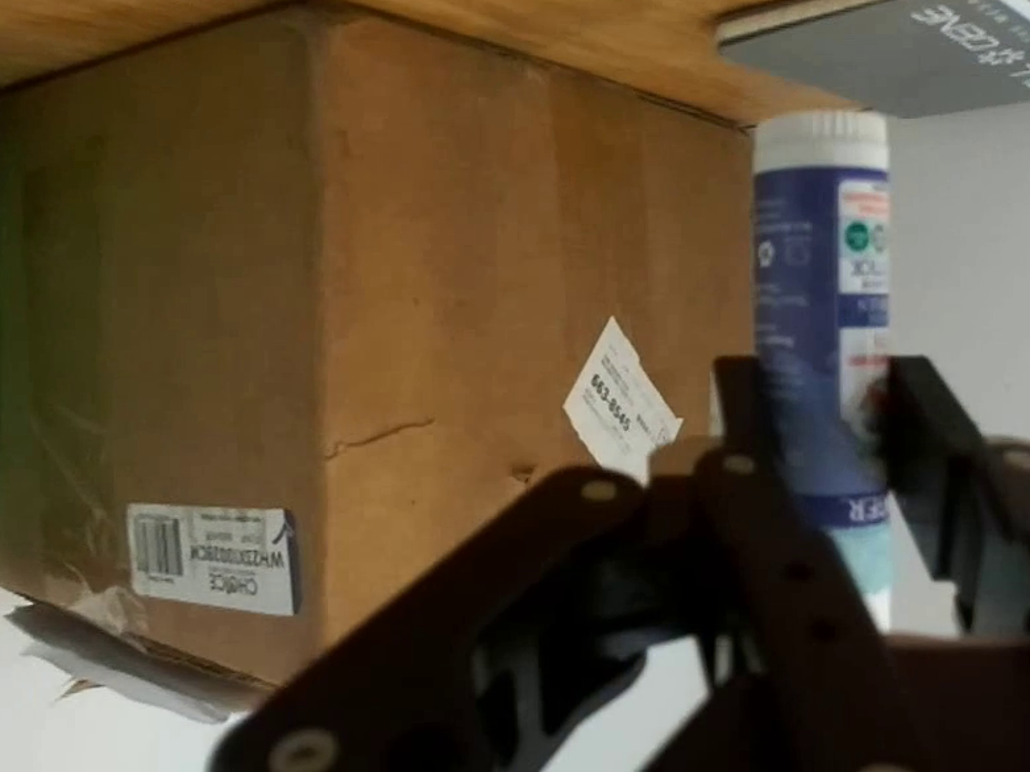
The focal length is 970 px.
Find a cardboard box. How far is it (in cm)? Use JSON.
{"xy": [343, 210], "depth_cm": 22.4}
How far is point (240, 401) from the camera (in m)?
0.224
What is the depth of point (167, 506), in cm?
24.1
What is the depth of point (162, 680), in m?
0.244
